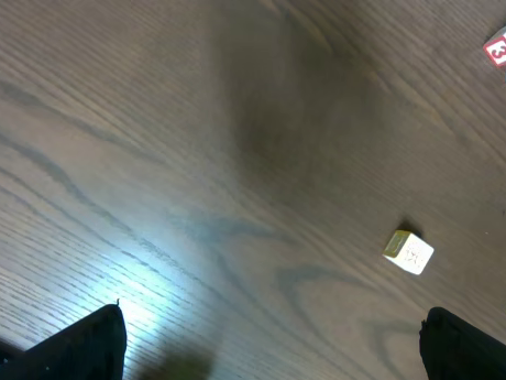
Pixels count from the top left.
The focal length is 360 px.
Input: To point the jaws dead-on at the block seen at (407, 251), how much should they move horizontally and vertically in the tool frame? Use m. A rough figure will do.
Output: Shift 0.13 metres to the right and 0.12 metres down.
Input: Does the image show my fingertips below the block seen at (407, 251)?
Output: Yes.
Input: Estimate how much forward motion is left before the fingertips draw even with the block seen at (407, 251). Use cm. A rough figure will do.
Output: Roughly 21 centimetres.
